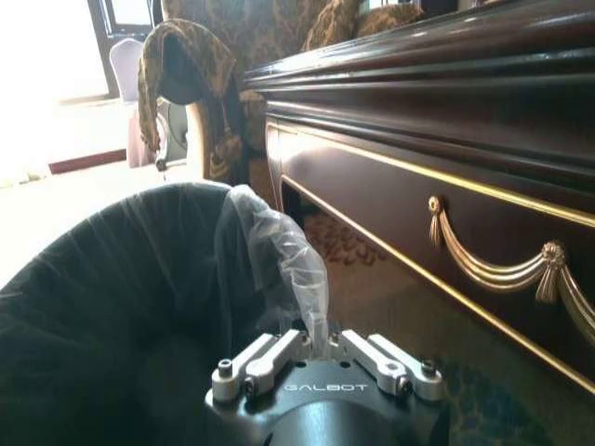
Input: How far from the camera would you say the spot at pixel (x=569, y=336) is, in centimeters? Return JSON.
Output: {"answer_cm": 22.4}
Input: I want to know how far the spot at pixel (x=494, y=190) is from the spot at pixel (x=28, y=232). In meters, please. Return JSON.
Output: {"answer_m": 2.238}
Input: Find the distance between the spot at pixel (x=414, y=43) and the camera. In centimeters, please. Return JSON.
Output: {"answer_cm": 27.6}
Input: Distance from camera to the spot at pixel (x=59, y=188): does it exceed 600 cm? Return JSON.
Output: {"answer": false}
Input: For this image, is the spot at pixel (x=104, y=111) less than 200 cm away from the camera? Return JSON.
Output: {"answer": false}
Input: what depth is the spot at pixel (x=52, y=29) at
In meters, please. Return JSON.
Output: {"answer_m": 2.943}
